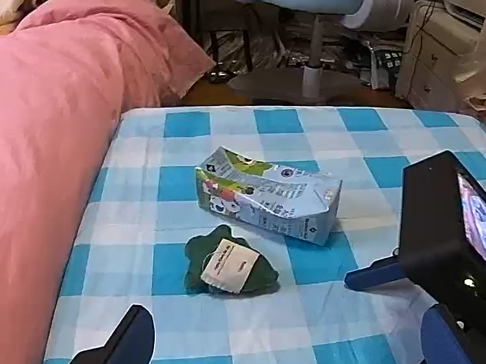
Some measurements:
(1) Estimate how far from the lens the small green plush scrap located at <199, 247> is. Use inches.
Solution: about 11.7 inches
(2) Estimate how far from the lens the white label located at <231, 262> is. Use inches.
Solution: about 11.5 inches
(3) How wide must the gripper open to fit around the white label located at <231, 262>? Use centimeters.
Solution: about 3.0 centimeters
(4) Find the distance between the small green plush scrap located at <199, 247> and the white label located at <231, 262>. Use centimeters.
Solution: about 2.9 centimeters
